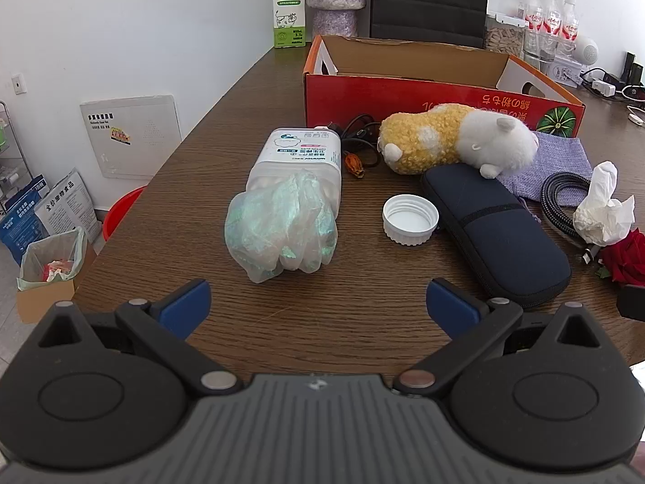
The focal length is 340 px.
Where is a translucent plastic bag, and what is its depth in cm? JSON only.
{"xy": [280, 226], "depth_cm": 18.1}
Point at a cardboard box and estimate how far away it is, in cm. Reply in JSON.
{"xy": [421, 87], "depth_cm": 31.0}
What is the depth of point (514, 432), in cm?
3.9
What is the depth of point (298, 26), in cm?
70.9
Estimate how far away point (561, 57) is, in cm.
61.0
